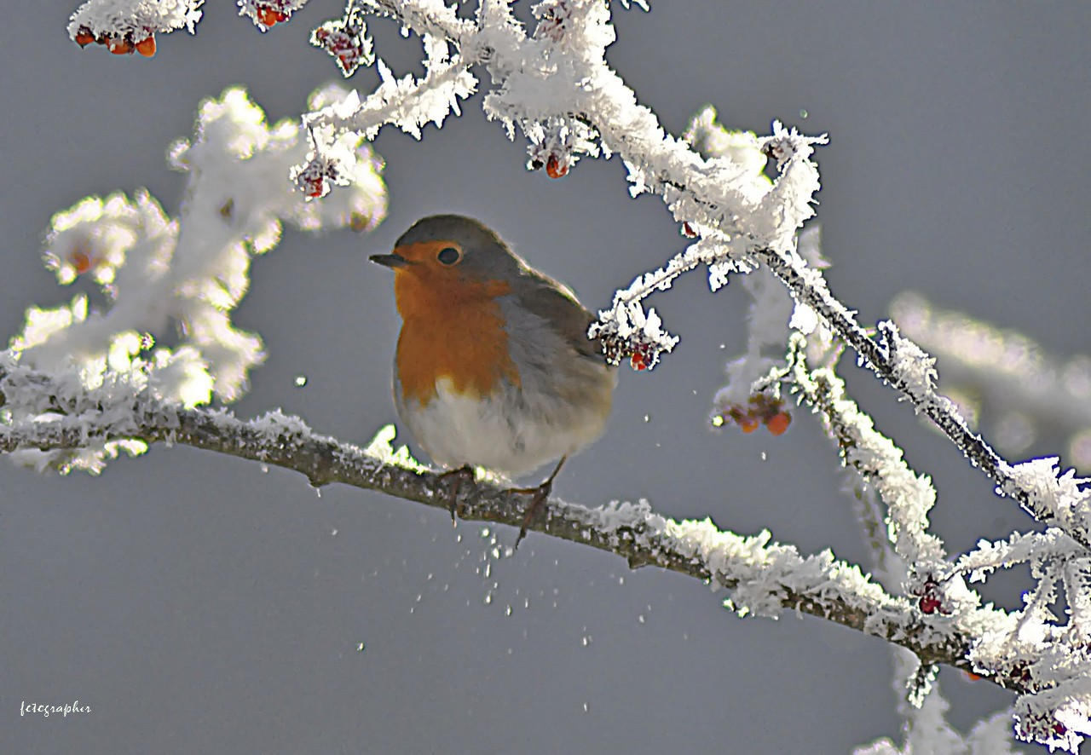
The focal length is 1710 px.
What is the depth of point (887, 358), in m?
0.341
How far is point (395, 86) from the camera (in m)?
0.346
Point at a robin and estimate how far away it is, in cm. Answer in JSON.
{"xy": [492, 356], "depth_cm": 52.3}
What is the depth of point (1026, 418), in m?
0.459
